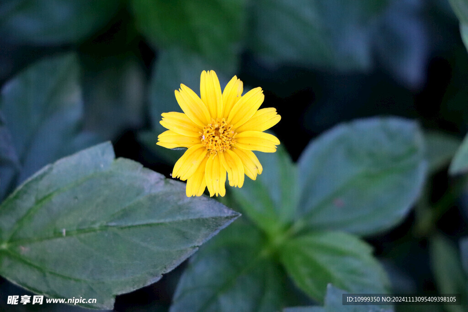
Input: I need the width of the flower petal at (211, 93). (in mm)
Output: 4 millimeters
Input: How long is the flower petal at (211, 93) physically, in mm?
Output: 10 millimeters
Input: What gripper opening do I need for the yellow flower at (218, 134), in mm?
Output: 26 millimeters
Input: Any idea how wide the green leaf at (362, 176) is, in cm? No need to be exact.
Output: 3 centimeters
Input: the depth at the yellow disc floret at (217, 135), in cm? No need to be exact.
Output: 12 centimeters
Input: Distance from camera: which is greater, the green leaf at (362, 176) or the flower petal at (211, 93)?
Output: The green leaf
